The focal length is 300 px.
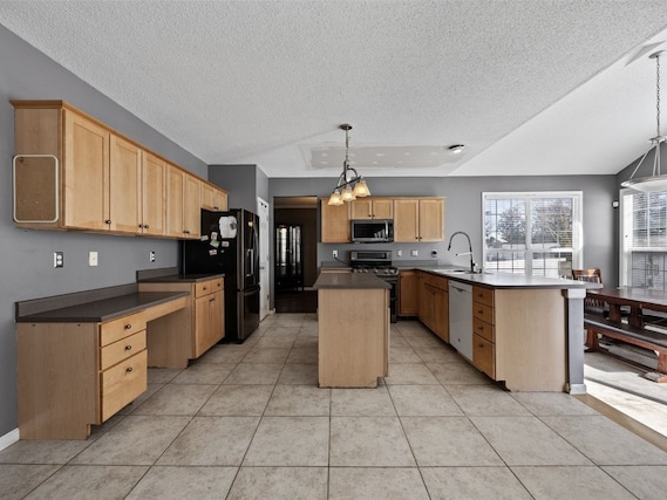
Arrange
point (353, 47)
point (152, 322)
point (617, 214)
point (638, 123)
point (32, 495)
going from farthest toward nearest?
point (617, 214), point (638, 123), point (152, 322), point (353, 47), point (32, 495)

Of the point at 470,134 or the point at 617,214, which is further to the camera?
the point at 617,214

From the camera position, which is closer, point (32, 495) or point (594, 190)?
point (32, 495)

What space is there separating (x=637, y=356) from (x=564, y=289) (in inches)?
73.3

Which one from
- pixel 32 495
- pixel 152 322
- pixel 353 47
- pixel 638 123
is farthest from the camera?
pixel 638 123

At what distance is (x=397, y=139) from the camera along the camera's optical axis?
3.84 metres

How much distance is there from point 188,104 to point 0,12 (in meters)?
1.25

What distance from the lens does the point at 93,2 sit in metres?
1.65

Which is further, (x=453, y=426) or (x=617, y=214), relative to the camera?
(x=617, y=214)

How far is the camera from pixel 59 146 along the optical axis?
6.11 feet

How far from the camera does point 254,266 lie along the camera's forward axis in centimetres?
435

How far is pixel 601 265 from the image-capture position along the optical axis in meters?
5.78

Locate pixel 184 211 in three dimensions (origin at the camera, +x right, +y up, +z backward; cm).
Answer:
(-171, 45, -344)

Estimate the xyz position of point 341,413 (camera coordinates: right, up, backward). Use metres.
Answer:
(0.06, -1.22, -2.23)

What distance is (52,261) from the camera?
83.5 inches

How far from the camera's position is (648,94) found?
3706 millimetres

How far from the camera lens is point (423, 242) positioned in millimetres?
5819

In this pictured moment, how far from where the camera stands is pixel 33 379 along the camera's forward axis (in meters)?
1.88

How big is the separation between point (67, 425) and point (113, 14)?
8.28 feet

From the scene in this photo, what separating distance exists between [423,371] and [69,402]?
9.25 ft

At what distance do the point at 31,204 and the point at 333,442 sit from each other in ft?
7.89

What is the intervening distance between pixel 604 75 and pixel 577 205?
128 inches

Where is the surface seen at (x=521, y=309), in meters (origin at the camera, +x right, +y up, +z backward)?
(1.61, -0.51, -2.62)
